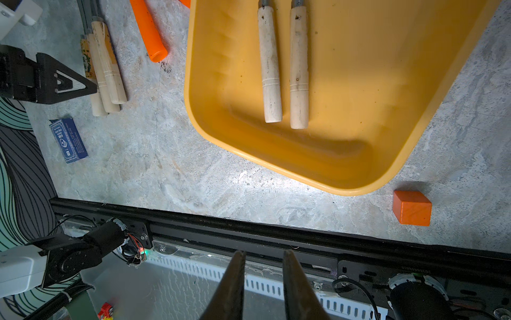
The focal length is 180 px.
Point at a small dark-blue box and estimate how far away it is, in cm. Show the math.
Position in the image: (69, 140)
Endpoints: (58, 143), (78, 134)
Apparent size = sqrt((78 - 58)^2 + (143 - 134)^2) = 22 px
Real size ≈ 5.4 cm
Distance from the camera = focal length * real size / apparent size = 180 * 5.4 / 22 = 44.2 cm
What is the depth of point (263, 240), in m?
0.336
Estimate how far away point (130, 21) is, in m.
0.306
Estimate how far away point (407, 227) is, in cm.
24.6
